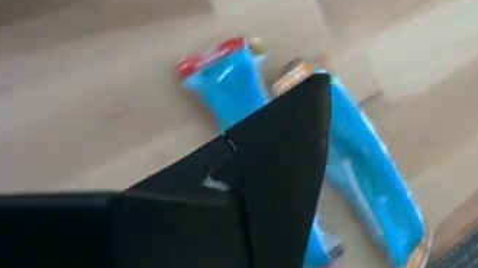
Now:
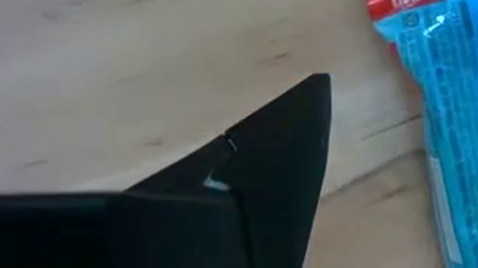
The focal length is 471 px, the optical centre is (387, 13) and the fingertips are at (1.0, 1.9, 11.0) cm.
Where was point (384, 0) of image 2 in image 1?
[189, 65]
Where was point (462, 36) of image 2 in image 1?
[241, 80]
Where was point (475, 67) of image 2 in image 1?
[251, 97]
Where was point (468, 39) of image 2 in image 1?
[245, 81]
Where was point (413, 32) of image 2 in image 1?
[208, 82]
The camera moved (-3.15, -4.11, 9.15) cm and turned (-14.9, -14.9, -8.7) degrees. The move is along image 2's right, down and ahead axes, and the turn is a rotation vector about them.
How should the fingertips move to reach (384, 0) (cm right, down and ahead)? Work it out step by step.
Same point in image 1: (189, 65)
Lens distortion: small
With the camera's turn undone = (189, 65) rotated by (14.9, 14.9, 8.7) degrees = (324, -78)
Parallax in y = -78 - 0 = -78 px
Pixels from centre = -78 - 13 = -91 px
Depth = (focal length * move down - pixels from centre * move ahead) / parallax = (471 * (-4.11) - (-91) * 9.15) / (-78) = (-1935.81 - (-832.65)) / (-78) = -1103.16 / (-78) = 14.1 cm
Right of the camera = (x - centre x) * depth / focal length = (384 - 387) * 14.1 / 471 = -0.1 cm
Down from the camera = (y - centre y) * depth / focal length = (0 - 13) * 14.1 / 471 = -0.4 cm
From the fingertips = (right, down, depth) - fingertips = (-0.1, -0.4, 14.1) - (1.0, 1.9, 11.0) = (-1.1, -2.3, 3.1) cm
Between the fingers? no
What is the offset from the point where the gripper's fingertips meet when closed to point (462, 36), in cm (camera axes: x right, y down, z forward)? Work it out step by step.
Same point in image 1: (241, 80)
Lens distortion: small
With the camera's turn undone = (241, 80) rotated by (14.9, 14.9, 8.7) degrees = (369, -56)
Parallax in x = 369 - 462 = -93 px
Pixels from centre = 369 - 387 = -18 px
Depth = (focal length * move right - pixels from centre * move ahead) / parallax = (471 * (-3.15) - (-18) * 9.15) / (-93) = (-1483.65 - (-164.7)) / (-93) = -1318.95 / (-93) = 14.2 cm
Right of the camera = (x - centre x) * depth / focal length = (462 - 387) * 14.2 / 471 = 2.3 cm
Down from the camera = (y - centre y) * depth / focal length = (36 - 13) * 14.2 / 471 = 0.7 cm
From the fingertips = (right, down, depth) - fingertips = (2.3, 0.7, 14.2) - (1.0, 1.9, 11.0) = (1.3, -1.2, 3.2) cm
Between the fingers? no
